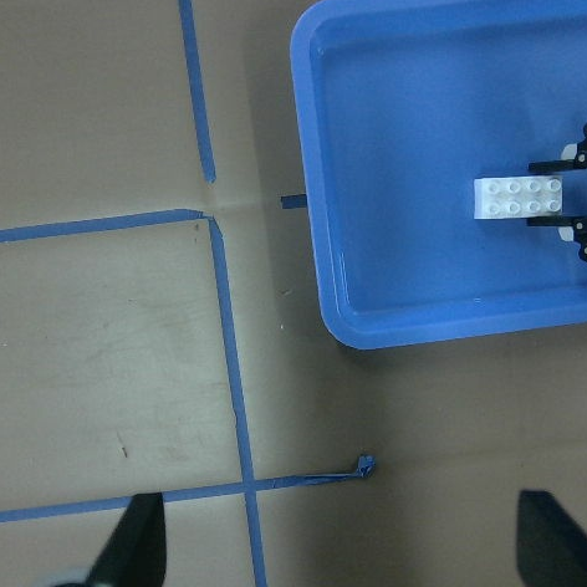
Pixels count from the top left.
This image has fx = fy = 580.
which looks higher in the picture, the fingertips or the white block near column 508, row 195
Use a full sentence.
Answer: The white block near column 508, row 195 is higher in the picture.
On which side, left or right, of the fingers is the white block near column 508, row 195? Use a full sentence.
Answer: With respect to the fingers, the white block near column 508, row 195 is located on the right.
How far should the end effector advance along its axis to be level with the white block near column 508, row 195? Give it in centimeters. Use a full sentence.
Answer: In the pointing direction, the distance still to close between the jaws and the white block near column 508, row 195 is 30.9 cm.
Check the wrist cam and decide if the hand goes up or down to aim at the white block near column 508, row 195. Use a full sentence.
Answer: For the fingers to point right at the white block near column 508, row 195, the wrist-cam view says move up.
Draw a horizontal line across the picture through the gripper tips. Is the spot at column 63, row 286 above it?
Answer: Yes.
